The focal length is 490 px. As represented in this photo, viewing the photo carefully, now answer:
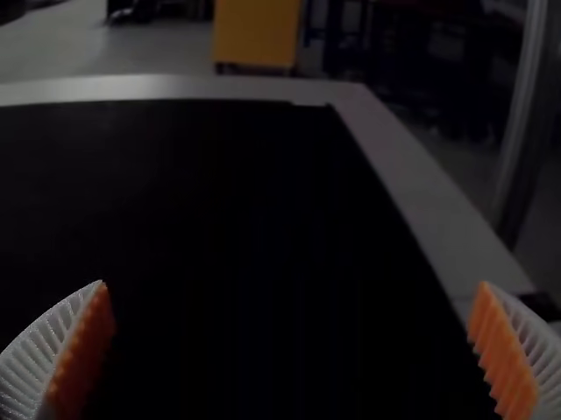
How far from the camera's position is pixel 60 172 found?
0.581m

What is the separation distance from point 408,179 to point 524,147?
0.436 m

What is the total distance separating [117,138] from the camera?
69.5cm

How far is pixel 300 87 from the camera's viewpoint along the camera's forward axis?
3.413 feet

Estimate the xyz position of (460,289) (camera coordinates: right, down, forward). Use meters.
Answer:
(0.170, 0.068, 0.443)

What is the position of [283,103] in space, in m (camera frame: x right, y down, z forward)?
(-0.007, -0.225, 0.909)

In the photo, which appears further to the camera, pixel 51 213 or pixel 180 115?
pixel 180 115

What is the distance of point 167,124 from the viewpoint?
2.495 ft

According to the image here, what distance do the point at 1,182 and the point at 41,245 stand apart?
0.191m

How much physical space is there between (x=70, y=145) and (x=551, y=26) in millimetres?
951

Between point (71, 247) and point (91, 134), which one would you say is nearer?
point (71, 247)

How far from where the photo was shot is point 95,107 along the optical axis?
83.1cm

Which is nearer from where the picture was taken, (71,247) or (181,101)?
(71,247)

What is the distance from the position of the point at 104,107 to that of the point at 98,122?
90 millimetres

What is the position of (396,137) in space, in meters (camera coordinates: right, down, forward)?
(0.189, -0.143, 0.806)

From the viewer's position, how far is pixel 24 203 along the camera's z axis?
50.4 centimetres

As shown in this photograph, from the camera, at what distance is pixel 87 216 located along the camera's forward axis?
49.3 cm

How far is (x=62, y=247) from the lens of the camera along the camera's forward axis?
437 mm

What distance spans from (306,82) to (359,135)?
35.6 cm

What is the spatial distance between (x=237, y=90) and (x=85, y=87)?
350 mm

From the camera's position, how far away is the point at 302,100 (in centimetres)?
95.2
